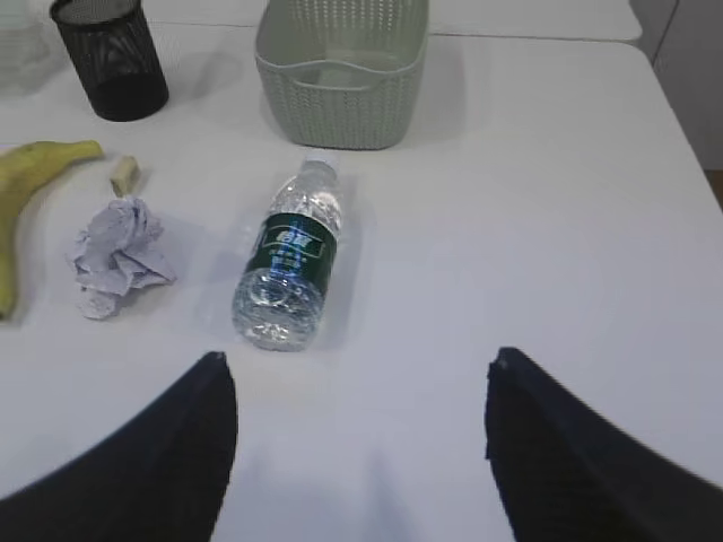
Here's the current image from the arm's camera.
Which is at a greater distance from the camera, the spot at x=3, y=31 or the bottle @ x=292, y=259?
spot at x=3, y=31

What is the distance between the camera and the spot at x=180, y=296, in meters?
0.431

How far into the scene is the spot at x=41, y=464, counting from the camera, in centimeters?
34.8

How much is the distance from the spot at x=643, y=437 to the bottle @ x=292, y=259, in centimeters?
25.3

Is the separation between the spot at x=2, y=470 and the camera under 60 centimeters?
yep

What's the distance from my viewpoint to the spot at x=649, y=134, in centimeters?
55.1

